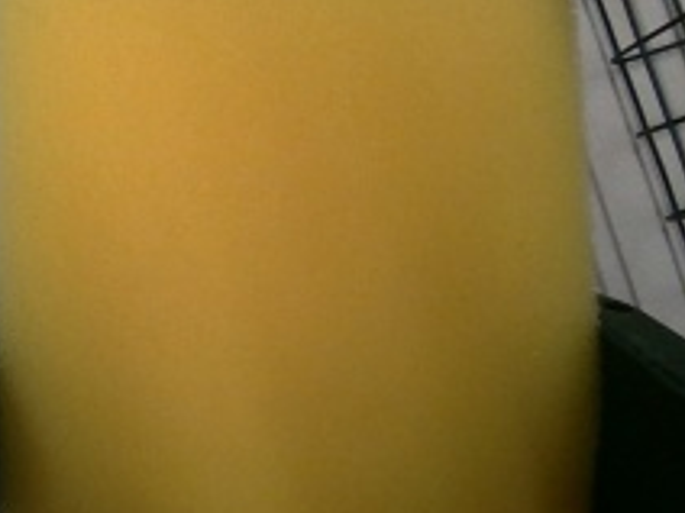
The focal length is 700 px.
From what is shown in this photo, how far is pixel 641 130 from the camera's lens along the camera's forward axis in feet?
0.410

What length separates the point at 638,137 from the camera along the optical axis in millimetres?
121

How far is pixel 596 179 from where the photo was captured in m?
0.123

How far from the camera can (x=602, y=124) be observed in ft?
0.406

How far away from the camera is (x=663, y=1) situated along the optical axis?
0.420ft

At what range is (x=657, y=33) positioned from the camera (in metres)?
0.123
